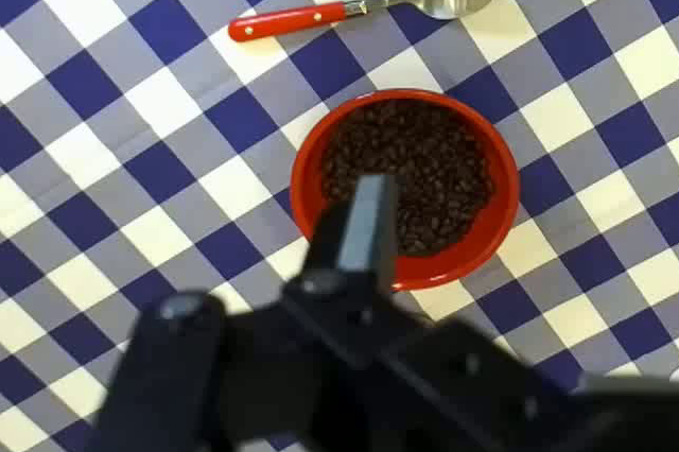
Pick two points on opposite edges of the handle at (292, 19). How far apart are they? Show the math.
Physical size ≈ 8.5 cm
Edges: (228, 32), (345, 9)
Size in the image = √((345 - 228)² + (32 - 9)²) = 119 px
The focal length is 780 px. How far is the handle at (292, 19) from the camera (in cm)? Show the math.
Distance from the camera = focal length × physical size / size in the image = 780 × 8.5 / 119 = 55.7 cm
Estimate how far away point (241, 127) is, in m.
0.596
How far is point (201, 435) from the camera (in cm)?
8.4
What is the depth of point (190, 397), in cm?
8.9
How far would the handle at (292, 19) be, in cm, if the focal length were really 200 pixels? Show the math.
Distance from the camera = focal length × physical size / size in the image = 200 × 8.5 / 119 = 14.3 cm
